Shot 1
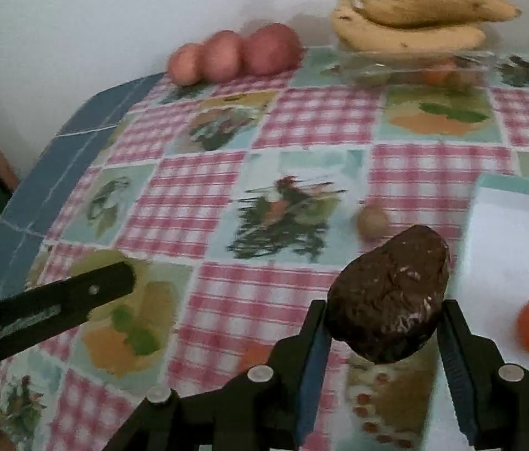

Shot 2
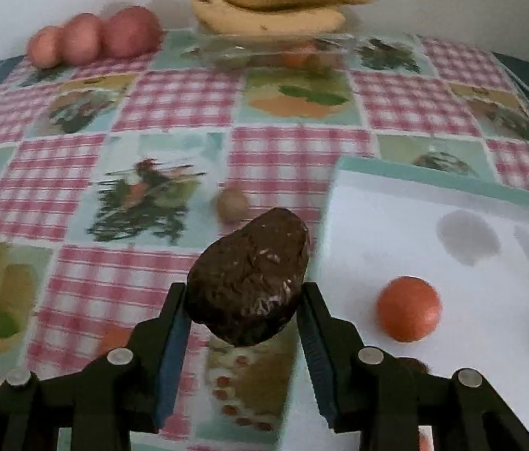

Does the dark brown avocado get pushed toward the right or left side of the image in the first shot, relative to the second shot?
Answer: right
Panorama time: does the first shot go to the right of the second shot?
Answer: no
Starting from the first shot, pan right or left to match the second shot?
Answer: right
